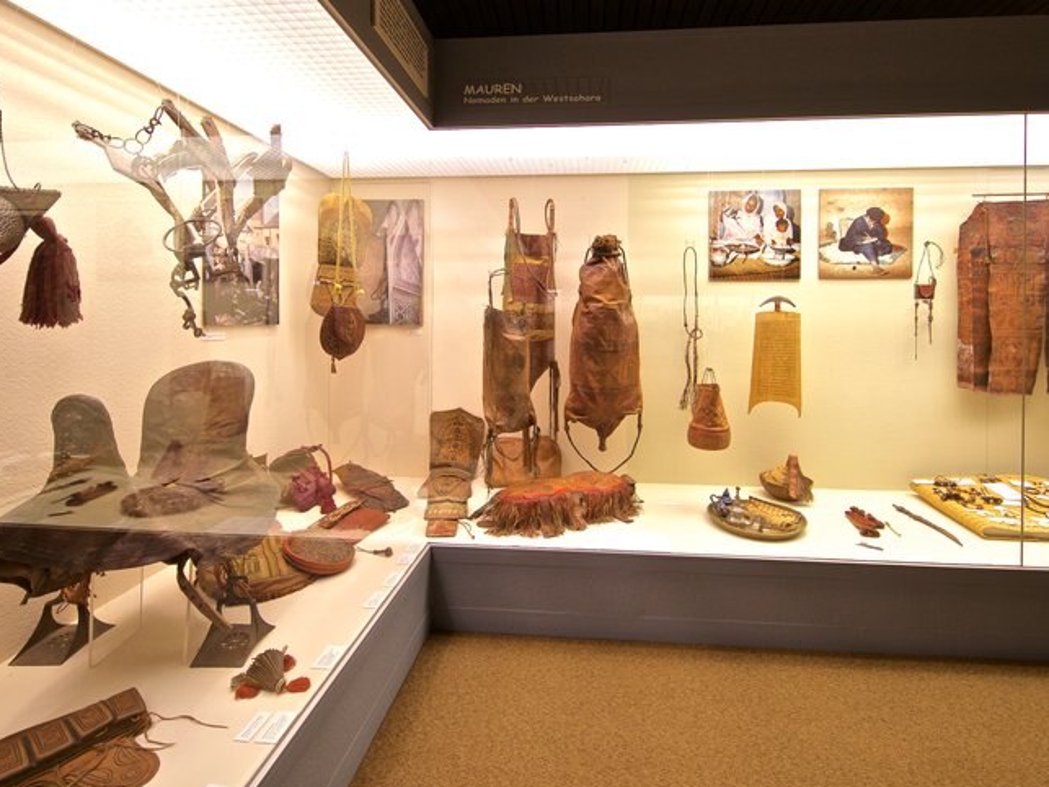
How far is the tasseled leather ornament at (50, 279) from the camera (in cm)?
132.1
